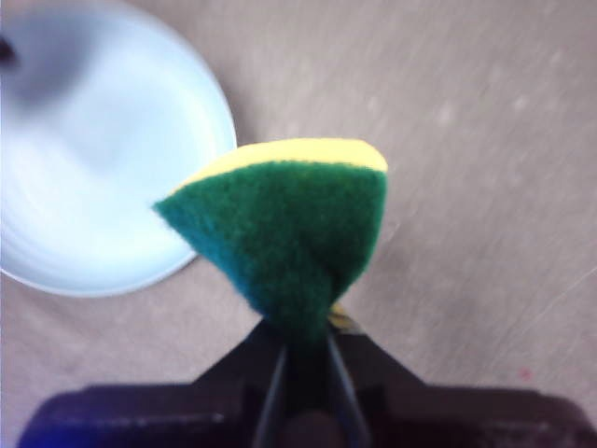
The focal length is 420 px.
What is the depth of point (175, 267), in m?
0.32
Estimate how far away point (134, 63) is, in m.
0.37
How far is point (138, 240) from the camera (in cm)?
33.6
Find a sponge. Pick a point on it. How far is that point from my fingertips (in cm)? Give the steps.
Where the fingertips would meet: at (309, 323), depth ≈ 12.3 cm
Sponge: at (284, 214), depth ≈ 10.1 cm
Forward = object depth - fingertip depth = 10.1 - 12.3 = -2.2 cm
Right of the fingertips ≈ -0.6 cm
Down from the fingertips ≈ -3.2 cm
Distance = √(forward² + right² + down²) = √((-2.2)² + (-0.6)² + (-3.2)²) = 3.9 cm
